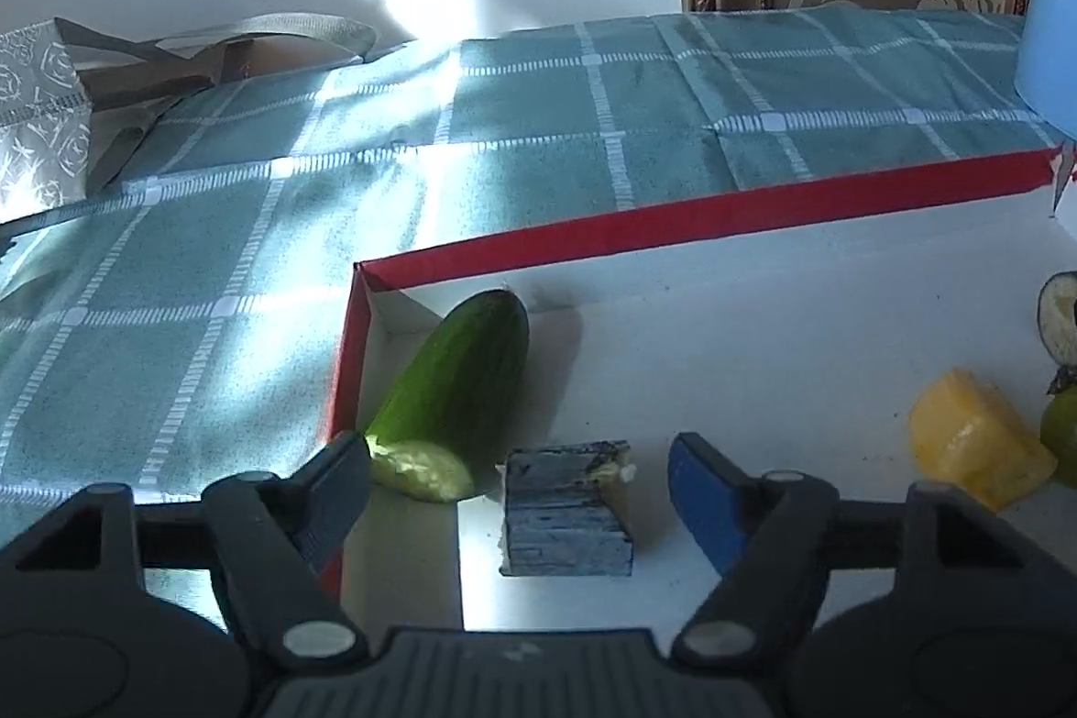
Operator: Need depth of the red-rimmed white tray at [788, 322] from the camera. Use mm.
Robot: About 229 mm.
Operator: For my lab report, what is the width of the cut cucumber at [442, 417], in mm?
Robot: Around 33 mm across.
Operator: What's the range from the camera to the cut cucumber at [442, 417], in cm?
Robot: Maybe 18.3 cm.
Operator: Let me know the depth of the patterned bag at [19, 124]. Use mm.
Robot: Its depth is about 356 mm.
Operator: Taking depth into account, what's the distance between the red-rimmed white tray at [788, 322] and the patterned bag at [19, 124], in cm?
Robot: They're about 46.1 cm apart.
